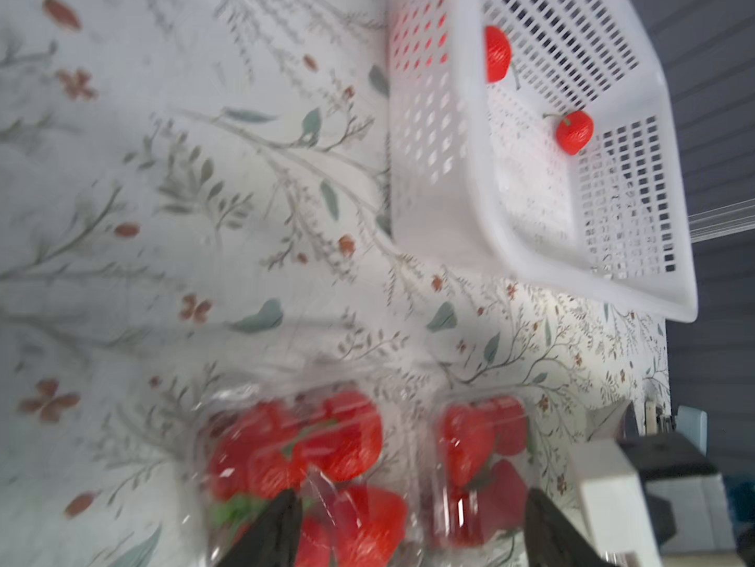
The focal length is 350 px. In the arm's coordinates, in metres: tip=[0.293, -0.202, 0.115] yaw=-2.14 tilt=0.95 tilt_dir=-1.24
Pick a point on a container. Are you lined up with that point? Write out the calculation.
Container: pixel (313, 432)
Where the gripper would land if lowered vertically: (304, 469)
Offset right in the picture ≈ 0.004 m
Offset up in the picture ≈ 0.013 m
Picture right, in the arm's axes = (cos(yaw), sin(yaw)) = (cos(-2.14), sin(-2.14)) = (-0.539, -0.842)
Picture up, in the arm's axes = (-sin(yaw), cos(yaw)) = (0.842, -0.539)
Move = offset right · picture right + offset up · picture up = 0.004 · (-0.539, -0.842) + 0.013 · (0.842, -0.539) = (0.009, -0.010) m
Target = tip + move = (0.293, -0.202) + (0.009, -0.010) = (0.302, -0.212) m
Distance to move = √(0.009² + (-0.010)²) = 0.013 m
Lined up (within 0.02 m)? 0.013 < 0.02, so yes
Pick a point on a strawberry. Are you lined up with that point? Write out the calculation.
Strawberry: pixel (498, 45)
Where the gripper would land if lowered vertically: (304, 469)
Offset right in the picture ≈ 0.141 m
Offset up in the picture ≈ 0.286 m
Picture right, in the arm's axes = (cos(yaw), sin(yaw)) = (cos(-2.14), sin(-2.14)) = (-0.539, -0.842)
Picture up, in the arm's axes = (-sin(yaw), cos(yaw)) = (0.842, -0.539)
Move = offset right · picture right + offset up · picture up = 0.141 · (-0.539, -0.842) + 0.286 · (0.842, -0.539) = (0.165, -0.273) m
Target = tip + move = (0.293, -0.202) + (0.165, -0.273) = (0.458, -0.475) m
Distance to move = √(0.165² + (-0.273)²) = 0.319 m
Lined up (within 0.02 m)? 0.319 ≥ 0.02, so no
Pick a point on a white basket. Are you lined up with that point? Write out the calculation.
White basket: pixel (595, 234)
Where the gripper would land if lowered vertically: (304, 469)
Offset right in the picture ≈ 0.344 m
Offset up in the picture ≈ 0.195 m
Picture right, in the arm's axes = (cos(yaw), sin(yaw)) = (cos(-2.14), sin(-2.14)) = (-0.539, -0.842)
Picture up, in the arm's axes = (-sin(yaw), cos(yaw)) = (0.842, -0.539)
Move = offset right · picture right + offset up · picture up = 0.344 · (-0.539, -0.842) + 0.195 · (0.842, -0.539) = (-0.021, -0.395) m
Target = tip + move = (0.293, -0.202) + (-0.021, -0.395) = (0.272, -0.597) m
Distance to move = √((-0.021)² + (-0.395)²) = 0.396 m
Lined up (within 0.02 m)? 0.396 ≥ 0.02, so no
